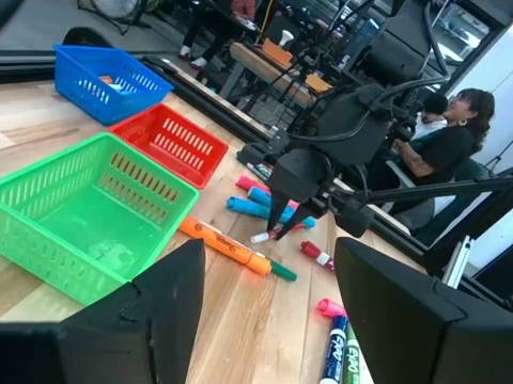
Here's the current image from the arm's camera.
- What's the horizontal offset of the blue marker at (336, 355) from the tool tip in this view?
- Maybe 8.1 centimetres to the right.
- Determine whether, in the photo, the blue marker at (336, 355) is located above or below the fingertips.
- The blue marker at (336, 355) appears below the fingertips in the photo.
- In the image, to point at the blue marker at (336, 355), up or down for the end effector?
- Down.
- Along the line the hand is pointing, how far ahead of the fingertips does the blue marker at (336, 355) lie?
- Roughly 16.5 centimetres ahead of the tips.
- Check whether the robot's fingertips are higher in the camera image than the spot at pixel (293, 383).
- Yes.
